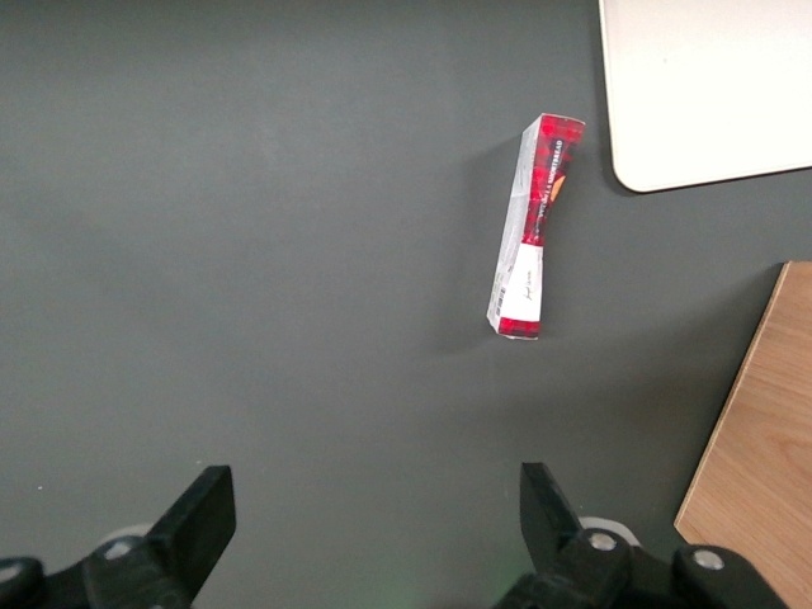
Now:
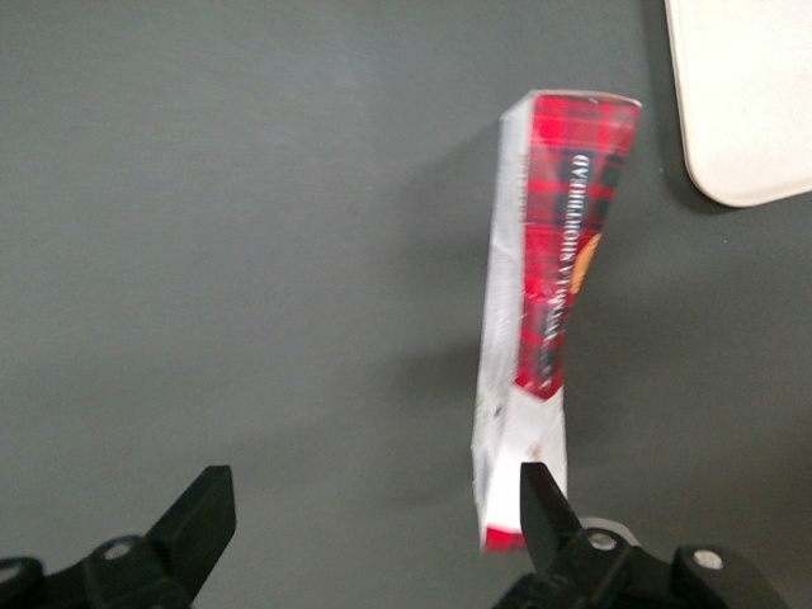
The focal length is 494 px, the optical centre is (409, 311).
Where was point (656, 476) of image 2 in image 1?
[591, 346]
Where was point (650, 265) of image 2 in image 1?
[593, 219]
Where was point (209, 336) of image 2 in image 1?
[348, 233]
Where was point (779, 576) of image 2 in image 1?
[658, 419]
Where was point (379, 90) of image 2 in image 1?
[462, 111]
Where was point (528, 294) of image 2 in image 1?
[531, 198]
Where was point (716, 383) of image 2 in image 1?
[626, 292]
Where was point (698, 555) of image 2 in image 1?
on the gripper
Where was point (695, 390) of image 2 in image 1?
[615, 294]
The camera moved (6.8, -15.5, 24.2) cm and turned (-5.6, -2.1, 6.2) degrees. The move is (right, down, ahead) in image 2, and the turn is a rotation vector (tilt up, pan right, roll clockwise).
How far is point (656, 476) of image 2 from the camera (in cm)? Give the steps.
In image 1: (591, 346)
Lens distortion: small
With the camera's turn undone = (591, 346) rotated by (5.6, 2.1, -6.2) degrees = (612, 277)
Parallax in y = 277 - 476 = -199 px
Pixels from centre = 277 - 311 = -34 px
Depth = (focal length * move down - pixels from centre * move ahead) / parallax = (494 * (-15.5) - (-34) * 24.2) / (-199) = (-7657 - (-822.8)) / (-199) = -6834.2 / (-199) = 34.3 cm
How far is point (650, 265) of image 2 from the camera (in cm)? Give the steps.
In image 1: (593, 219)
Lens distortion: small
With the camera's turn undone = (593, 219) rotated by (5.6, 2.1, -6.2) degrees = (605, 145)
Parallax in y = 145 - 265 = -120 px
Pixels from centre = 145 - 311 = -166 px
Depth = (focal length * move down - pixels from centre * move ahead) / parallax = (494 * (-15.5) - (-166) * 24.2) / (-120) = (-7657 - (-4017.2)) / (-120) = -3639.8 / (-120) = 30.3 cm
